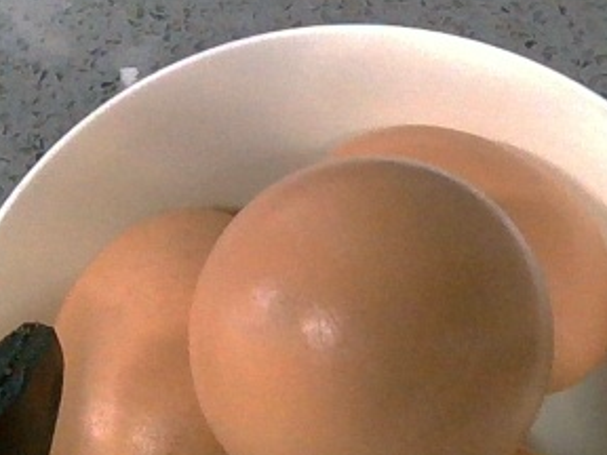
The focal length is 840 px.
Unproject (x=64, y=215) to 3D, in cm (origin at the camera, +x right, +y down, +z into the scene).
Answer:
(-3.8, -0.2, 13.5)

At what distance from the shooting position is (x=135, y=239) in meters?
0.132

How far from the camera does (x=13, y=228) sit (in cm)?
12.9

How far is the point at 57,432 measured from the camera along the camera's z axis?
0.120 m

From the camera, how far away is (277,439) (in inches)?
3.59

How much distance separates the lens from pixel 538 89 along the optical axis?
0.136 m

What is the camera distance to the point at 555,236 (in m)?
0.129

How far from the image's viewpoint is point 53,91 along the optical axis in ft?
0.656

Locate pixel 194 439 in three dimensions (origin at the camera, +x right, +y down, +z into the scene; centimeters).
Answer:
(-1.5, 2.9, 11.7)

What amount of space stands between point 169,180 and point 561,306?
0.068 m

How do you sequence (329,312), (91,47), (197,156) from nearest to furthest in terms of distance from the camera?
(329,312), (197,156), (91,47)

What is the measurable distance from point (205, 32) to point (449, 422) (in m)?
0.144

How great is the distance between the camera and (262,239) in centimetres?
9.0

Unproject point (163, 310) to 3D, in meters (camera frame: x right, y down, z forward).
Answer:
(-0.020, 0.012, 0.123)

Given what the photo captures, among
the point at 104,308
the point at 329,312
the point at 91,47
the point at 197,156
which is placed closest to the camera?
the point at 329,312

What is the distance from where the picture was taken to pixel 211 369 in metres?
0.094

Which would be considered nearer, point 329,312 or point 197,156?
point 329,312

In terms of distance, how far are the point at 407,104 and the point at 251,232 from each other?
61mm

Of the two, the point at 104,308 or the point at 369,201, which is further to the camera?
the point at 104,308

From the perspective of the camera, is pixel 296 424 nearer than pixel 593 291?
Yes

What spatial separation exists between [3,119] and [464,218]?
0.139 meters
